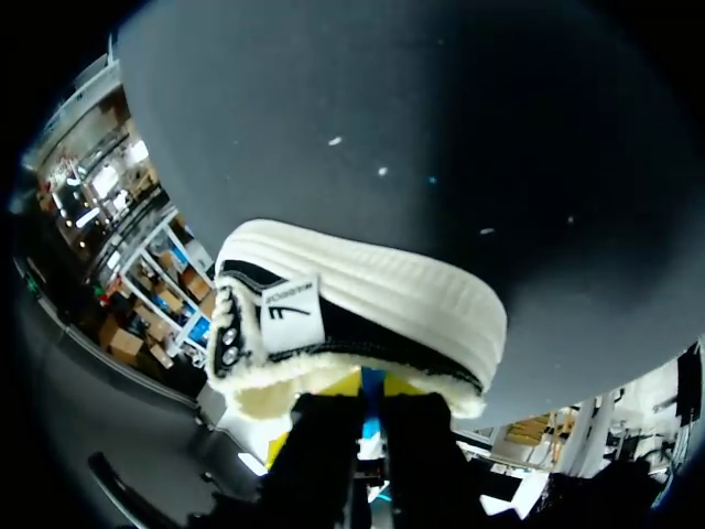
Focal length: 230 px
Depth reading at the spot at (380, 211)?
About 9.4 centimetres from the camera.
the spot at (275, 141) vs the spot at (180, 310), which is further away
Farther: the spot at (180, 310)
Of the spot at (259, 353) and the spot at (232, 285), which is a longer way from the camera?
The spot at (232, 285) is the more distant one.
